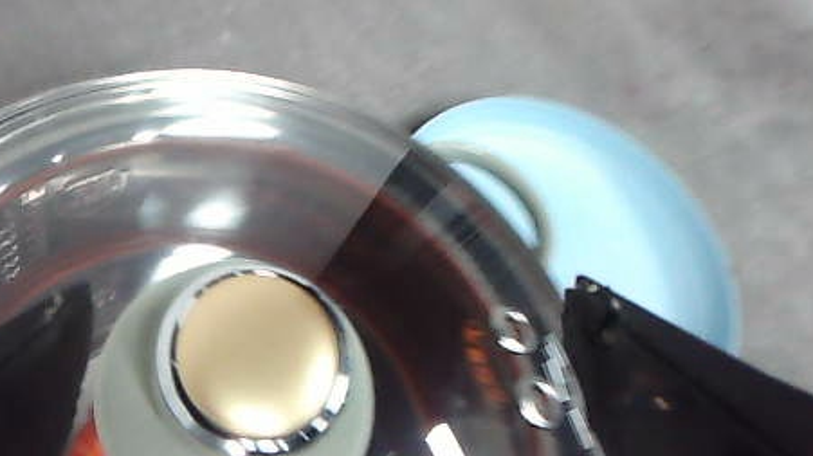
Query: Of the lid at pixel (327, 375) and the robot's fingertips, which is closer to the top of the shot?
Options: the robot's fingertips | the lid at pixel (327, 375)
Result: the robot's fingertips
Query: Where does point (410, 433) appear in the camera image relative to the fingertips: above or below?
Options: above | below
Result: below
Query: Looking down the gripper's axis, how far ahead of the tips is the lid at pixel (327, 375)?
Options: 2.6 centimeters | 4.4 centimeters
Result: 4.4 centimeters
